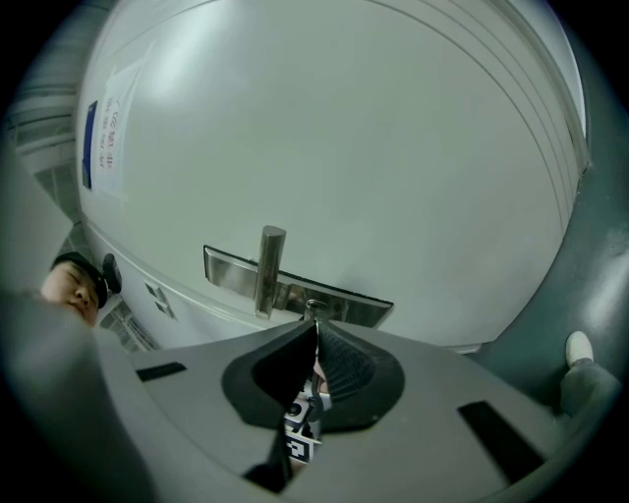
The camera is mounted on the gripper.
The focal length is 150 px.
[request] Is pixel (341,307) set back farther from the camera than pixel (254,118)? Answer yes or no.
[reply] Yes
[request] Which has the larger distance to the camera, pixel (349,193) or pixel (402,324)? Reply in plain English.
[reply] Looking at pixel (349,193) and pixel (402,324), the one further back is pixel (402,324).
[request] Are the camera and pixel (229,138) separated by more than 6 centimetres? Answer yes or no.
[reply] Yes
[request] Estimate the distance from the camera to pixel (371,192). Reply in plain English.
[reply] From the viewpoint of this photo, pixel (371,192) is 16.5 centimetres away.
[request] How far apart, point to point, are pixel (371,192) and pixel (402,324)? Reply in plain English.
[reply] The direct distance between pixel (371,192) and pixel (402,324) works out to 26.9 centimetres.
[request] Is the gap between the camera and pixel (280,132) smaller than 23 centimetres? Answer yes or no.
[reply] Yes
